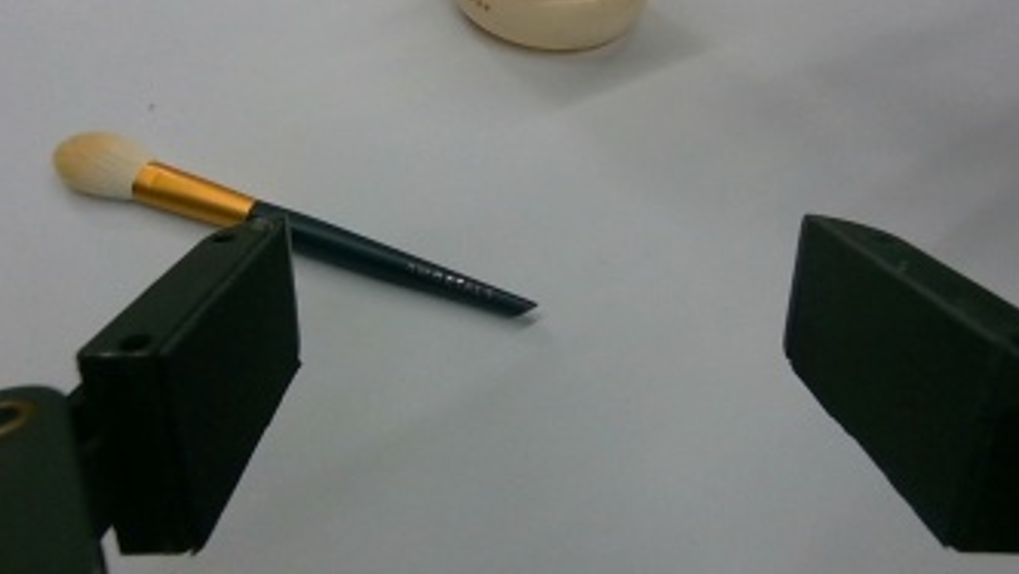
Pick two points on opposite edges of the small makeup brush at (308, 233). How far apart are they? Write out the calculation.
Real size ≈ 18.2 cm
Endpoints: (56, 149), (534, 308)
Size in the image = √((534 - 56)² + (308 - 149)²) = 504 px
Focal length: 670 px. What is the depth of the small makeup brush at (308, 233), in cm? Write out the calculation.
Distance = focal length × real size / size in the image = 670 × 18.2 / 504 = 24.2 cm
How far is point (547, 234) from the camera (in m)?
0.253
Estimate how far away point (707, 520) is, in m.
0.188
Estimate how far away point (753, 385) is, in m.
0.219
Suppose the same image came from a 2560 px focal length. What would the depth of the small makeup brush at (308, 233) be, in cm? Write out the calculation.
Distance = focal length × real size / size in the image = 2560 × 18.2 / 504 = 92.4 cm
